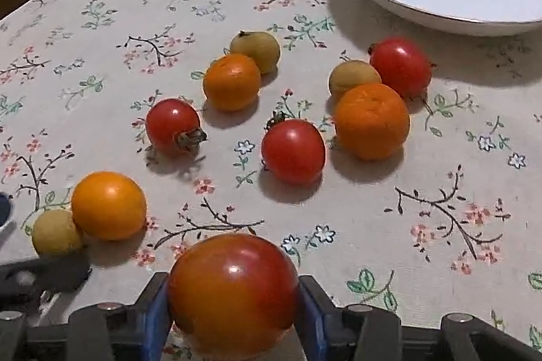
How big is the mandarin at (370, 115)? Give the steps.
Physical size ≈ 3.4 cm
Opposite edges: (362, 84), (381, 158)
Size in the image = √((381 − 362)² + (158 − 84)²) = 76 px
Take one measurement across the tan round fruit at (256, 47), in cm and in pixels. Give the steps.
Physical size ≈ 2.7 cm
Opposite edges: (238, 34), (278, 62)
Size in the image = √((278 − 238)² + (62 − 34)²) = 49 px
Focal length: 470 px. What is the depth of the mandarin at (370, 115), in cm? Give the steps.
Depth = focal length × physical size ÷ size in the image = 470 × 3.4 ÷ 76 = 21.0 cm
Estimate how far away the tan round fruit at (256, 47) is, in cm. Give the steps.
Depth = focal length × physical size ÷ size in the image = 470 × 2.7 ÷ 49 = 25.9 cm
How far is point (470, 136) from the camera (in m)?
0.205
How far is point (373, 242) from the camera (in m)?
0.182
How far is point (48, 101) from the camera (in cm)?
28.2
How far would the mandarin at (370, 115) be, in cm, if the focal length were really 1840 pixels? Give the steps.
Depth = focal length × physical size ÷ size in the image = 1840 × 3.4 ÷ 76 = 82.3 cm
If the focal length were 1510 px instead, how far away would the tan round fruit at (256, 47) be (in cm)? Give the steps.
Depth = focal length × physical size ÷ size in the image = 1510 × 2.7 ÷ 49 = 83.2 cm
